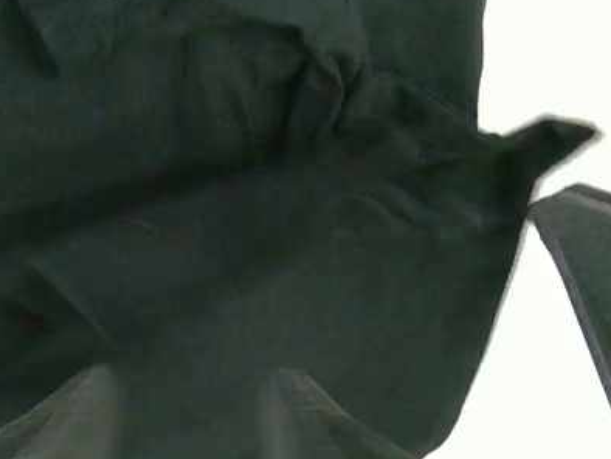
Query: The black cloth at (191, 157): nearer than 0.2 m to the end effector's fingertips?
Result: Yes.
